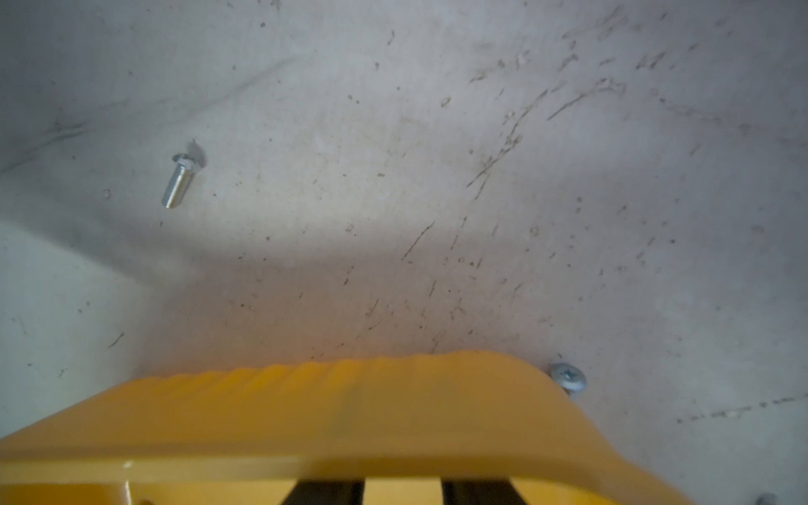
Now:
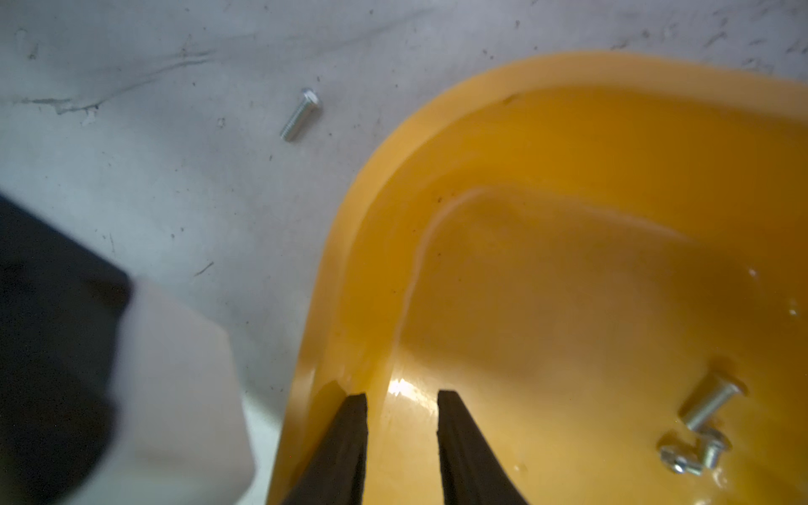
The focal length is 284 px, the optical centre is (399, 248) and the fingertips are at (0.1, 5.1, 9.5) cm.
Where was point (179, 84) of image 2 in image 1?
[58, 159]
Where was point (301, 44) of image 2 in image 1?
[172, 107]
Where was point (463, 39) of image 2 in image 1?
[328, 86]
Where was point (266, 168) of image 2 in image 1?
[158, 234]
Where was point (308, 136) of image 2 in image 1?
[193, 199]
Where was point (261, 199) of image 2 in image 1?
[159, 265]
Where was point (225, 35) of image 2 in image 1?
[96, 105]
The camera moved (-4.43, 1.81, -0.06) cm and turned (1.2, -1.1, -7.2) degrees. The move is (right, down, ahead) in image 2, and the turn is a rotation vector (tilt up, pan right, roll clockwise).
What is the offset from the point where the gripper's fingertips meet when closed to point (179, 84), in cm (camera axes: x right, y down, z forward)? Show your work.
In image 1: (58, 159)
Lens distortion: small
Without the rotation = (58, 159) rotated by (-1.2, 1.1, 7.2) degrees = (86, 127)
Parallax in x = 86 - 179 = -93 px
Pixels from centre = 86 - 399 = -313 px
Depth = (focal length · move right - pixels from centre · move ahead) / parallax = (284 · (-4.43) - (-313) · (-0.06)) / (-93) = (-1258.12 - 18.78) / (-93) = -1276.9 / (-93) = 13.7 cm
Right of the camera ≈ -10.6 cm
Down from the camera ≈ -7.4 cm
Offset = (right, down, depth) - fingertips = (-10.6, -7.4, 13.7) - (0.1, 5.1, 9.5) = (-10.7, -12.5, 4.2) cm
If I closed now, would that point be between the fingertips? no
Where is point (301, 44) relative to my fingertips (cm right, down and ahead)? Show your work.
In image 1: (172, 107)
Lens distortion: small
Without the rotation = (172, 107) rotated by (-1.2, 1.1, 7.2) degrees = (202, 90)
Parallax in x = 202 - 301 = -99 px
Pixels from centre = 202 - 399 = -197 px
Depth = (focal length · move right - pixels from centre · move ahead) / parallax = (284 · (-4.43) - (-197) · (-0.06)) / (-99) = (-1258.12 - 11.82) / (-99) = -1269.94 / (-99) = 12.8 cm
Right of the camera ≈ -4.4 cm
Down from the camera ≈ -8.6 cm
Offset = (right, down, depth) - fingertips = (-4.4, -8.6, 12.8) - (0.1, 5.1, 9.5) = (-4.5, -13.7, 3.3) cm
If I closed now, would that point be between the fingertips? no
